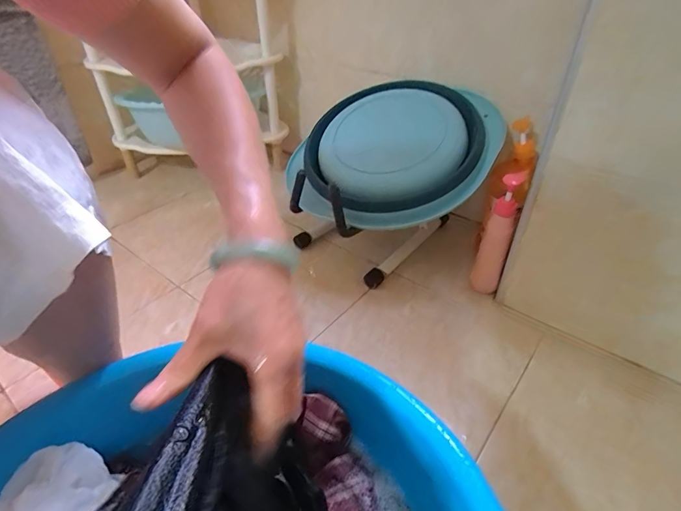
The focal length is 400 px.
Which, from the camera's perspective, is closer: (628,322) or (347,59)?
(628,322)

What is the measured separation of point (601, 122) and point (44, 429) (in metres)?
0.88

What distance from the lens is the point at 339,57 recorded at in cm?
97.8

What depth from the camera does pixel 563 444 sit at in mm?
538

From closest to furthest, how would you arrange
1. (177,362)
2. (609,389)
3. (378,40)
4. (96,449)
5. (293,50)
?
1. (177,362)
2. (96,449)
3. (609,389)
4. (378,40)
5. (293,50)

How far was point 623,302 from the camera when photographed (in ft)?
2.14

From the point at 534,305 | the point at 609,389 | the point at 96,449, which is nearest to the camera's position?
the point at 96,449

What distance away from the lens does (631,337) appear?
662mm

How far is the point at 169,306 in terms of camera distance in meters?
0.75

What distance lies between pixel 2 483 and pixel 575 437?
0.65 metres

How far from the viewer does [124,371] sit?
43.1 cm

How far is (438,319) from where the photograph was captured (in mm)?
690

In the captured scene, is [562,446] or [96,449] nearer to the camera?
[96,449]

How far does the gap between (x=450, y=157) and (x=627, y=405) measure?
463 millimetres

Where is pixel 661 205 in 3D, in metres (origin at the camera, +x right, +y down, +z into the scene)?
(0.412, -0.064, 0.517)

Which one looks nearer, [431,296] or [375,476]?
[375,476]

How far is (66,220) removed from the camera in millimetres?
225

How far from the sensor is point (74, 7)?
305mm

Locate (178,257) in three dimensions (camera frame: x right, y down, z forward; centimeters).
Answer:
(-35.3, 0.5, 87.5)

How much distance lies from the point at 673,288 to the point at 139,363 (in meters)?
0.73

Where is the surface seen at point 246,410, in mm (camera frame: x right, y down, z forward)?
(-62, 101, 263)

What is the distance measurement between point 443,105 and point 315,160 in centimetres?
26.6

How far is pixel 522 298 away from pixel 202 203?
2.526 ft
